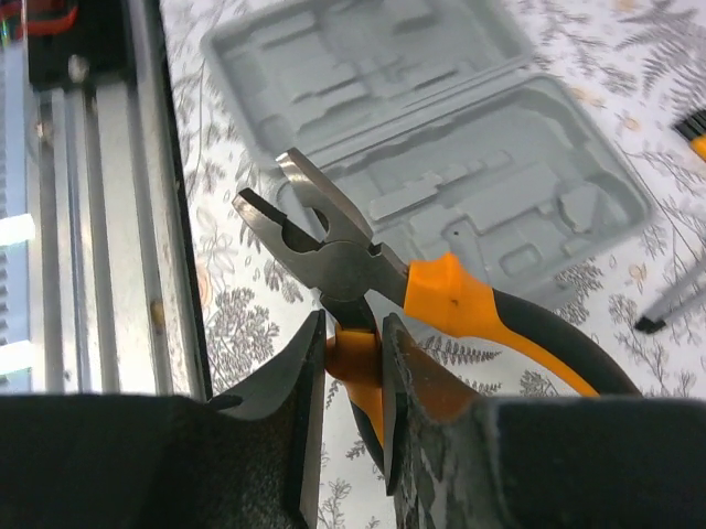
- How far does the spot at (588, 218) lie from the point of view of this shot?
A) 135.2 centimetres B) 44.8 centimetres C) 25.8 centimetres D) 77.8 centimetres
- C
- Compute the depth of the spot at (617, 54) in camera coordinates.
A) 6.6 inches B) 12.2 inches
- B
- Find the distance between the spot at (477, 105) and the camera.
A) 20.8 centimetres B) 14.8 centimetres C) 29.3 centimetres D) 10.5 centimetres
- C
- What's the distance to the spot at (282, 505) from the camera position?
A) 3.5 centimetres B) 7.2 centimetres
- B
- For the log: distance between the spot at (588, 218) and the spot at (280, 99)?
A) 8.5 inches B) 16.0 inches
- A
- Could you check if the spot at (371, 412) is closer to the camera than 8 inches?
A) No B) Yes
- B
